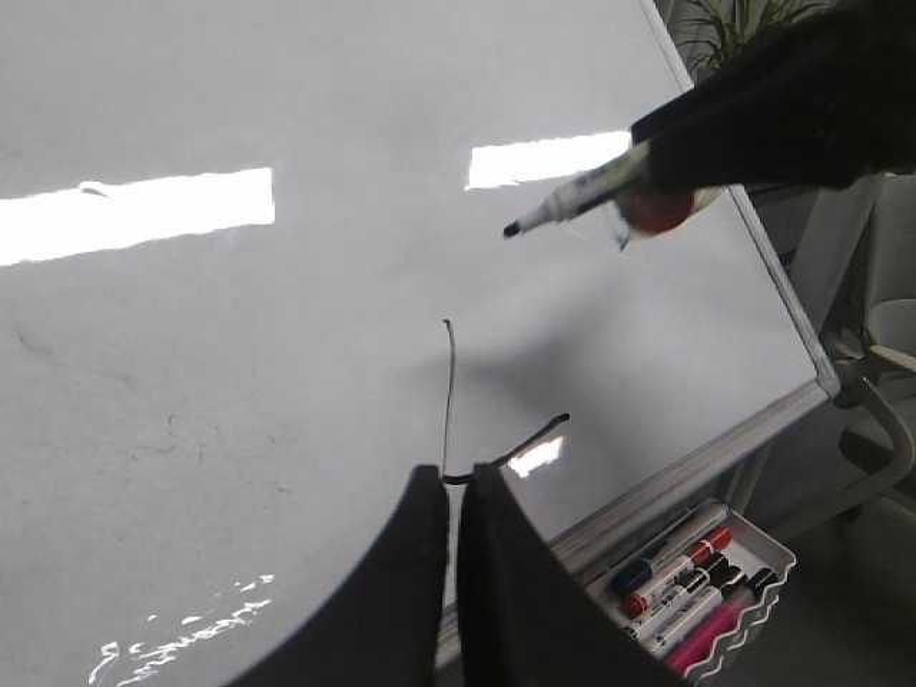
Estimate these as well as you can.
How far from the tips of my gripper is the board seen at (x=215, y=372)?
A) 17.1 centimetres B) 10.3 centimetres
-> A
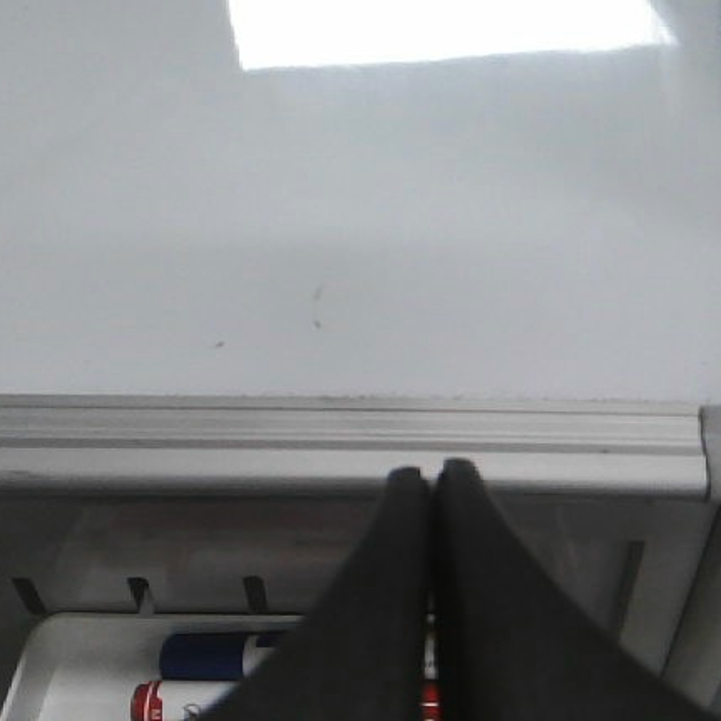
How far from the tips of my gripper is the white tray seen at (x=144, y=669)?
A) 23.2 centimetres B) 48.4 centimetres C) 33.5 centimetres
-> A
